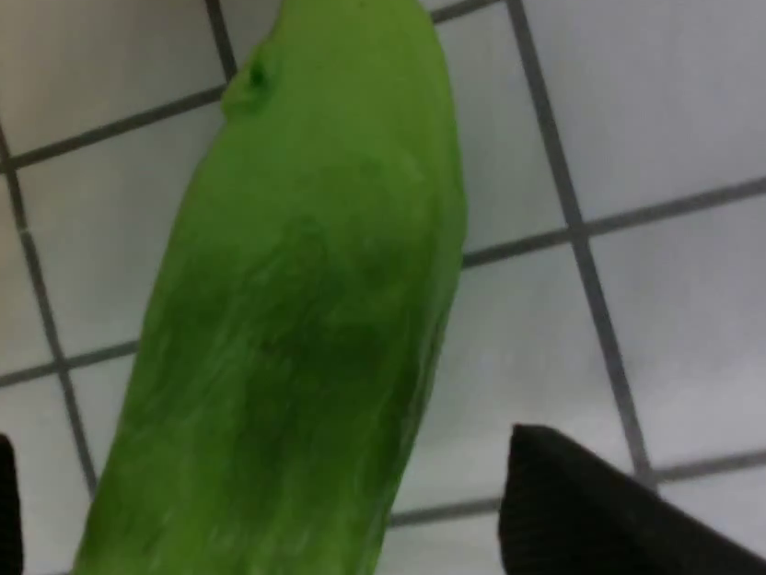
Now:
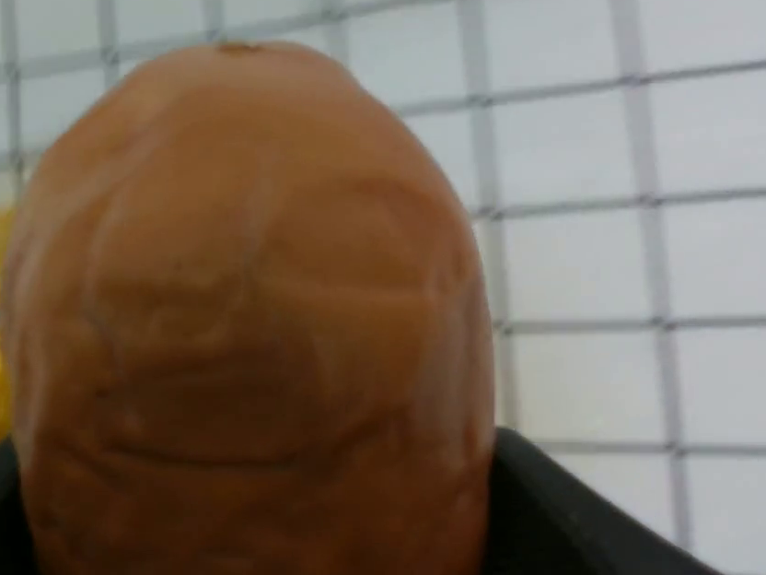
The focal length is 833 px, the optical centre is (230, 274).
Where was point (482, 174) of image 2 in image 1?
out of view
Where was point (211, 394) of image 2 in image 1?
moved
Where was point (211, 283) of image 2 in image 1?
moved
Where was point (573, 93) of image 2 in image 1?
out of view
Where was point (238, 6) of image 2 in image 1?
out of view
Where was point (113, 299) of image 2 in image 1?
moved
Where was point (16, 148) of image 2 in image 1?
out of view
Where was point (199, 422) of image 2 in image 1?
moved
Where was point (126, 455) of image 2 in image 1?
moved
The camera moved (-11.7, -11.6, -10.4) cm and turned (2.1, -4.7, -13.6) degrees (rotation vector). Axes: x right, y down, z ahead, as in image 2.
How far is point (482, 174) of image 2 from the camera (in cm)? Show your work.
Same point in image 1: out of view, so can't triangulate
Depth by eye ≈ 28.2 cm
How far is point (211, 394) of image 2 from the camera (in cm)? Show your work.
Same point in image 1: it moved, so can't triangulate
Depth by eye ≈ 7.9 cm
